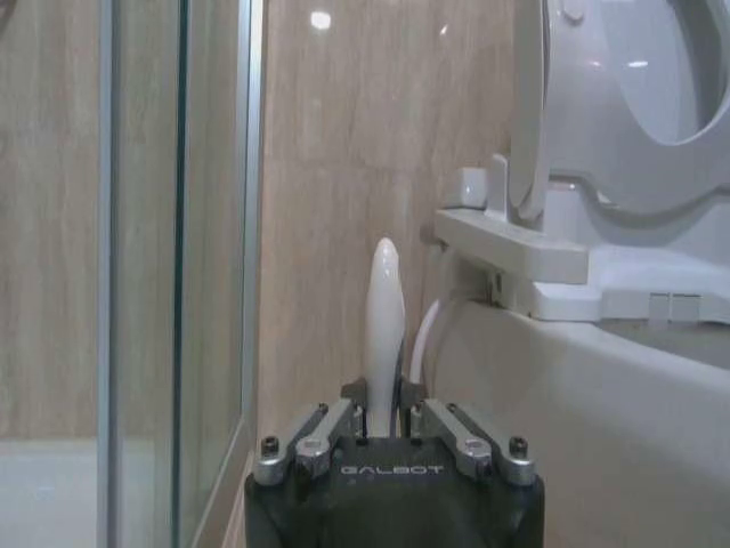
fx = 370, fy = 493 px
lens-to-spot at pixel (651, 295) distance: 507 millimeters
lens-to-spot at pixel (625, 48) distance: 591 millimeters
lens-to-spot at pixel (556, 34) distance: 490 millimeters
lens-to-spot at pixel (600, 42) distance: 493 millimeters
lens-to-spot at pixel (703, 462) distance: 283 millimeters
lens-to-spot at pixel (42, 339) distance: 745 millimeters
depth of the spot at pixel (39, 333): 743 millimeters
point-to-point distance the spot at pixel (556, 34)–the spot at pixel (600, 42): 62 millimeters
